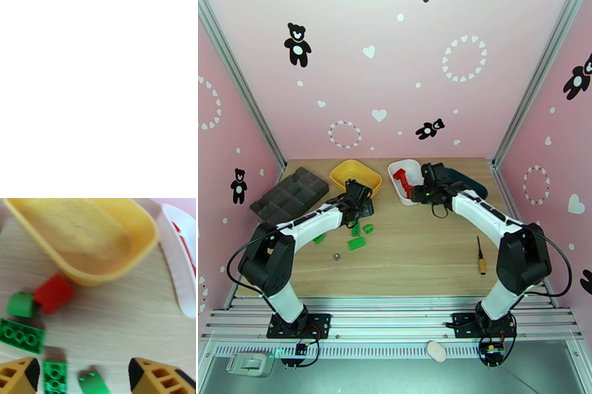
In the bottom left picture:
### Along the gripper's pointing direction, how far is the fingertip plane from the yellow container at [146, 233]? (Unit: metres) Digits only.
0.142

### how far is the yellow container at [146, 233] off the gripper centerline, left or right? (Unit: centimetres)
right: 9.8

